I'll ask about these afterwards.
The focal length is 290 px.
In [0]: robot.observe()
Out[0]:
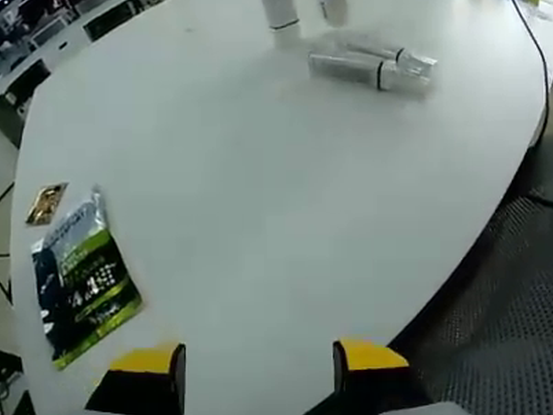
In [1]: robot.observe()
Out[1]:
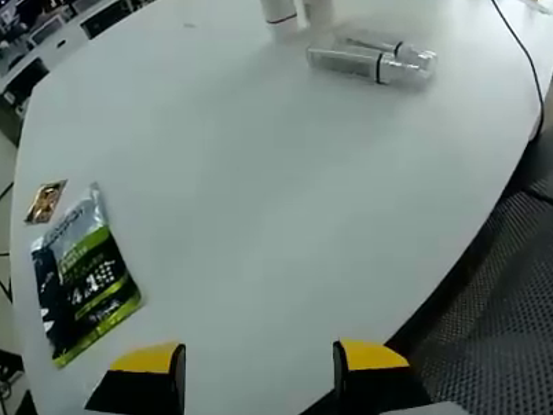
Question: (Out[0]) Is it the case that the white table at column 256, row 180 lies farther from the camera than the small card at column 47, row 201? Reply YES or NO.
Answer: NO.

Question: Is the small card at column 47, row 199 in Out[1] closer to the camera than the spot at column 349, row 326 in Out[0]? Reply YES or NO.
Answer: NO.

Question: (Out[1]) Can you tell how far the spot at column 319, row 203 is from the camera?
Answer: 203 millimeters.

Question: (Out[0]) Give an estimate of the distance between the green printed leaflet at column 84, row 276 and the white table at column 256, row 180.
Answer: 172 millimeters.

